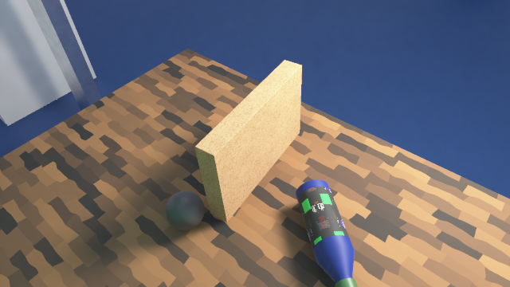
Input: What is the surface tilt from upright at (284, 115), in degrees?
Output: 0
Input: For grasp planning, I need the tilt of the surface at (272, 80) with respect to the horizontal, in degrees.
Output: 0
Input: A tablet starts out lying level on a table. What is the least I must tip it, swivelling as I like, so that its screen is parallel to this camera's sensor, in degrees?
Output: 45
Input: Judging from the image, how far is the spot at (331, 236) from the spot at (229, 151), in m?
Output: 0.20
